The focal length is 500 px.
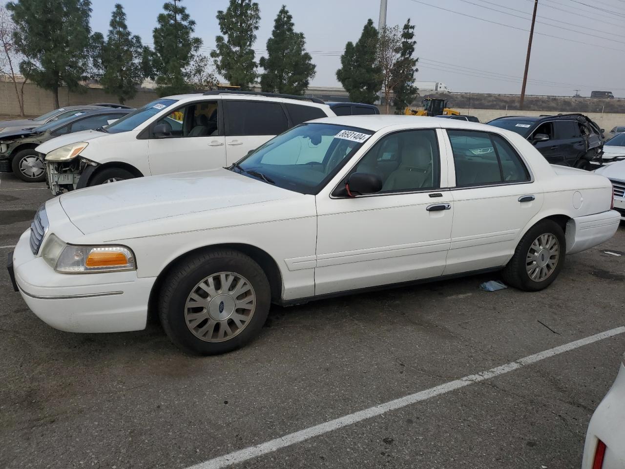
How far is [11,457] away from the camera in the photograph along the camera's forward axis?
2445 mm

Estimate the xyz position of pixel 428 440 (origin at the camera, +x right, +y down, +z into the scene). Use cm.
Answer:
(63, 112, 271)

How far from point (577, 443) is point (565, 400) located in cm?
44

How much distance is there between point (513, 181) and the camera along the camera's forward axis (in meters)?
4.64

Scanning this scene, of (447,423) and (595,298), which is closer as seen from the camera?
(447,423)

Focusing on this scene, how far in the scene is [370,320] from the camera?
4.20 metres

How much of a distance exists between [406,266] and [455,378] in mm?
1047

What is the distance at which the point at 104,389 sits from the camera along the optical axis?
3057 mm

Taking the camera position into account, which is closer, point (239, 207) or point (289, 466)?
point (289, 466)

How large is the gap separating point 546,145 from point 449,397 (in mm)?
8729

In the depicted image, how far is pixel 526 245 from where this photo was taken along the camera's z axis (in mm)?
4723

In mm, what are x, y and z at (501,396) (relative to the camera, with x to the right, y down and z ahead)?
(1206, 1031, 3168)

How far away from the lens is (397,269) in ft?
13.3

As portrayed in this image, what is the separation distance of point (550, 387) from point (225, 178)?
9.46 ft

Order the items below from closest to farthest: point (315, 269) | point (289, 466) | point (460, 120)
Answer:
point (289, 466) → point (315, 269) → point (460, 120)

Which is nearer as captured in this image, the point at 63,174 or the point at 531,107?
the point at 63,174

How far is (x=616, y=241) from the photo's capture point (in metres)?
7.43

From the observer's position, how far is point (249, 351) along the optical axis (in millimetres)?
3592

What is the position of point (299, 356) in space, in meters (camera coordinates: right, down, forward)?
(-0.10, 0.87, 3.56)

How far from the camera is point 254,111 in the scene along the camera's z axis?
7578mm

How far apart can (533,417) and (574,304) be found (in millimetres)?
2251

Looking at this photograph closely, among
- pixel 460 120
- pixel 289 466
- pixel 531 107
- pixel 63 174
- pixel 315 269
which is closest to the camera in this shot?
pixel 289 466

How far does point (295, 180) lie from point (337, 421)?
6.21ft
